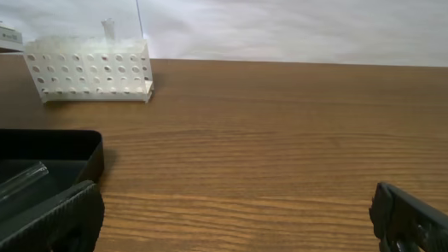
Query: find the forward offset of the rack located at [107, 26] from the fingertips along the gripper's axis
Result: 35.5 centimeters
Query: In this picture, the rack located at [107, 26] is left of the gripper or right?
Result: left
